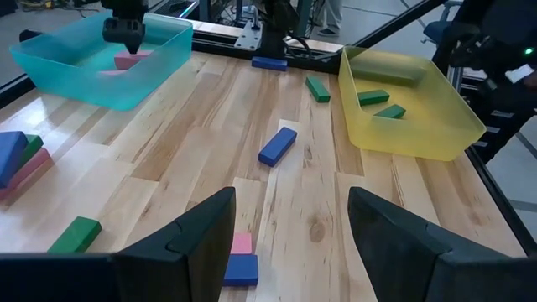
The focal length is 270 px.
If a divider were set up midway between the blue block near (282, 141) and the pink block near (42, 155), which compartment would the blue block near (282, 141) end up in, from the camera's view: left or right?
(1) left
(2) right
2
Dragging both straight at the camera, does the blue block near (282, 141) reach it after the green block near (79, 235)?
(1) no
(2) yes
2
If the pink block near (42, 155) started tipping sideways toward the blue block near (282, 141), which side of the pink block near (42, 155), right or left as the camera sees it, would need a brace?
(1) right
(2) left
1
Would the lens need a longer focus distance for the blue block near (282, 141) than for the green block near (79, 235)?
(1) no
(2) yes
2
